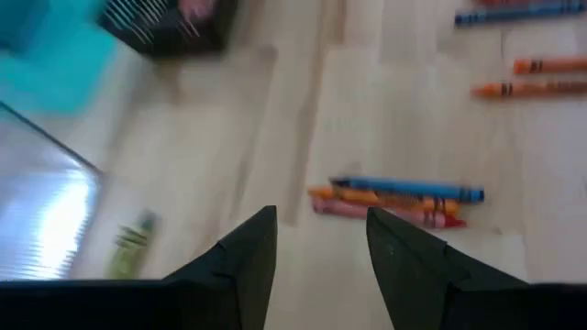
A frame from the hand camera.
**If the longer blue crayon located at (465, 193) must leave the photo by the nearest side, which way does it travel, left or right?
[1] right [2] left**
[1]

**Suppose a caption reads 'the longer blue crayon located at (465, 193) appears on the right side of the orange crayon located at (363, 197)'. Is the caption in error?
[1] no [2] yes**
[1]

